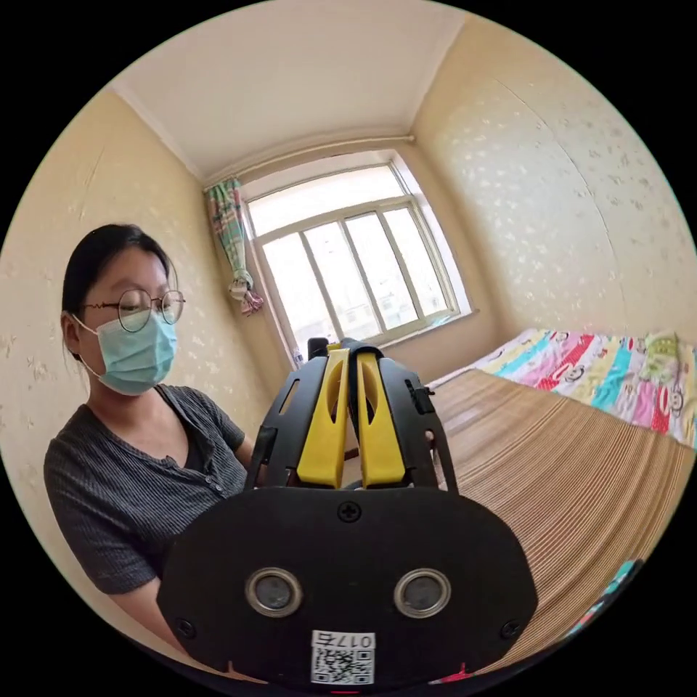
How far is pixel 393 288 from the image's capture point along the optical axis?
2.066 metres

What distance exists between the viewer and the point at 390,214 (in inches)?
78.71

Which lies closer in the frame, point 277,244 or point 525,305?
point 525,305

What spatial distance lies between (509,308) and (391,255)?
1.366 meters

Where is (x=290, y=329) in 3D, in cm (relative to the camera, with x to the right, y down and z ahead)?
(-61.8, -26.6, 199.8)

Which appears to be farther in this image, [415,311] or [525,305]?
[415,311]

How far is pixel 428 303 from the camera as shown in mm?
2105

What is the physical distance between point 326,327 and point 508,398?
169.1 centimetres

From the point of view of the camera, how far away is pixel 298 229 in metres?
1.968

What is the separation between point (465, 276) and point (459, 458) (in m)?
1.846

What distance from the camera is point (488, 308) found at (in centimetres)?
187.4

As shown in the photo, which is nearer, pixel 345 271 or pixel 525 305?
pixel 525 305

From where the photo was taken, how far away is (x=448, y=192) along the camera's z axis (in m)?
1.683

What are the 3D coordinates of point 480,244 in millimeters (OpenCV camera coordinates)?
(1339, -1162, 1675)

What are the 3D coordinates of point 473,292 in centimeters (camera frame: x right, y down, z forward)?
(129.0, -67.4, 185.9)

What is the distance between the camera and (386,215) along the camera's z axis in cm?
199.9

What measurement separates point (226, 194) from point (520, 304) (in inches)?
124.40

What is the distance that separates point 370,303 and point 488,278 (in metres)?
1.322

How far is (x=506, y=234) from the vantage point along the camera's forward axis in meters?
1.300

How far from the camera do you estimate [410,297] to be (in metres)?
2.081

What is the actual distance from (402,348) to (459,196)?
5.821 ft
